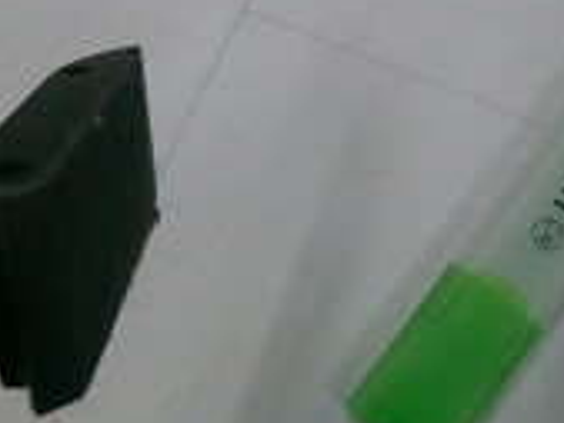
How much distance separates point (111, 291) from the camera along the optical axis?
0.328 ft

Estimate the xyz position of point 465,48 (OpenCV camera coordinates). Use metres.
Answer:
(0.047, -0.042, 0.180)

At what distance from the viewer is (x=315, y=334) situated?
17.4cm

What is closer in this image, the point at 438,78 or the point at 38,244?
the point at 38,244

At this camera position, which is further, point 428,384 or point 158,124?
point 158,124

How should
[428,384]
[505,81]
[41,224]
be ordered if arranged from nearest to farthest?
[41,224], [428,384], [505,81]

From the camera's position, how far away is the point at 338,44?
18.5 centimetres

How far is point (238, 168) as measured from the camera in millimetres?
183

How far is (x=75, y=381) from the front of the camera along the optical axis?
3.58 inches

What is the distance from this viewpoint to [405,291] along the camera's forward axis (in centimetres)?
17.3

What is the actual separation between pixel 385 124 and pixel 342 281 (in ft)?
0.133

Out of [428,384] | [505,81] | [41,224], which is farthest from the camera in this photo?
[505,81]

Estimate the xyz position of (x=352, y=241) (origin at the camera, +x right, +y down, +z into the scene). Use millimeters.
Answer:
(17, 7, 177)

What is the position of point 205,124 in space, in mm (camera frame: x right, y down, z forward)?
(-19, -22, 186)

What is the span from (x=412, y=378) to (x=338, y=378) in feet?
0.070

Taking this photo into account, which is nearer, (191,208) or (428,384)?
(428,384)

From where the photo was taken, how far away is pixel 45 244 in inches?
3.17

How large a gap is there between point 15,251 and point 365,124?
0.116 meters

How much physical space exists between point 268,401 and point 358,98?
7.7cm

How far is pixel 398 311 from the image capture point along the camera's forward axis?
6.79 inches

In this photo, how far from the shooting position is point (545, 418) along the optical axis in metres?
0.163

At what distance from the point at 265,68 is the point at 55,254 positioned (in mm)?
114

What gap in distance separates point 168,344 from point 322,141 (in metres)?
0.062
